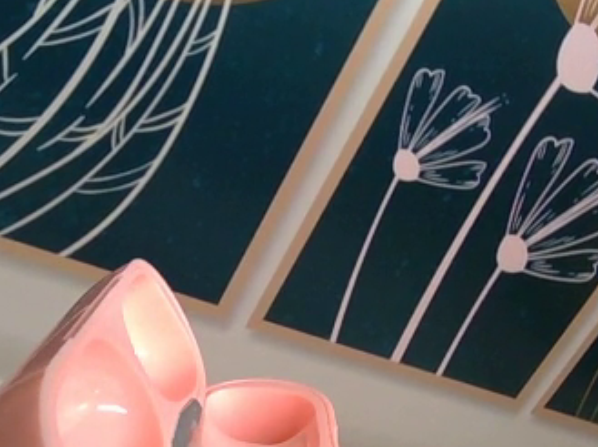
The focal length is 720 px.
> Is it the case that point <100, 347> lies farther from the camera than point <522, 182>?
no
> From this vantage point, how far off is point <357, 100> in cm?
54.9
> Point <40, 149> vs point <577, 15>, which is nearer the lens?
point <40, 149>
